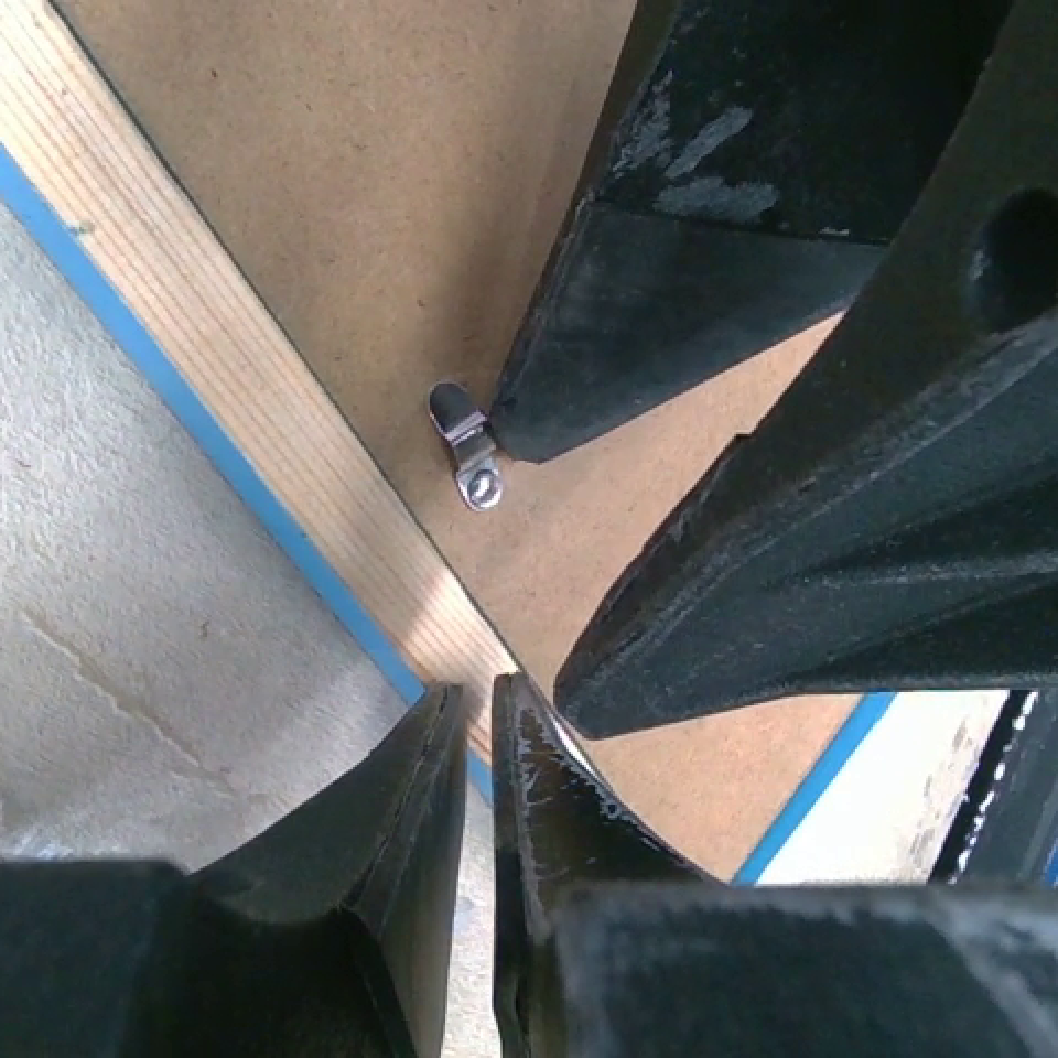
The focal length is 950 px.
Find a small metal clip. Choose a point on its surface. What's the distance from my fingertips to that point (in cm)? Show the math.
Where the fingertips would meet: at (480, 699), depth ≈ 14.8 cm
Small metal clip: at (459, 424), depth ≈ 14.9 cm
Ahead = object depth - fingertip depth = 14.9 - 14.8 = 0.1 cm
Right of the fingertips ≈ -0.3 cm
Down from the fingertips ≈ -4.3 cm
Distance = √(ahead² + right² + down²) = √(0.1² + (-0.3)² + (-4.3)²) = 4.3 cm
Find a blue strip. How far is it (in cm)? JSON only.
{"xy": [856, 726], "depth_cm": 23.0}
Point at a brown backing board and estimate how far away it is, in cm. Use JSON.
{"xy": [369, 131], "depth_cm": 13.4}
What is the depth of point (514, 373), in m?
0.14
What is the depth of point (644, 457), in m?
0.18
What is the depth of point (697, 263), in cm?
13.1
